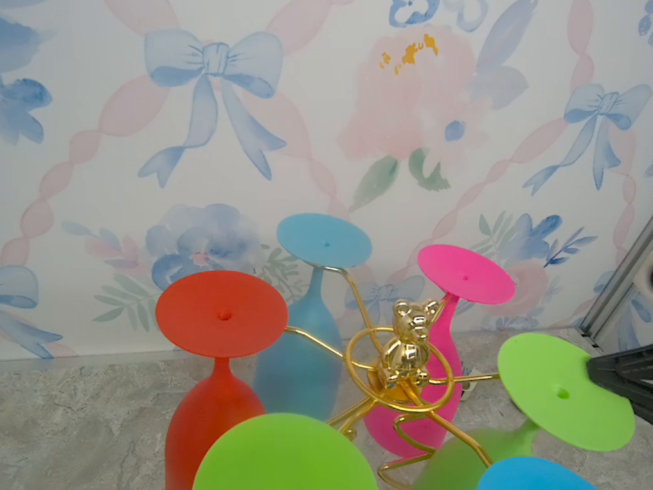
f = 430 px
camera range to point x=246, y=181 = 55.1 centimetres.
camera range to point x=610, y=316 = 89.8 centimetres.
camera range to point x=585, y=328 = 92.8 centimetres.
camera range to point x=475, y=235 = 71.8 centimetres.
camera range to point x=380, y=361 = 25.1 centimetres.
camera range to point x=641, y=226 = 83.1 centimetres.
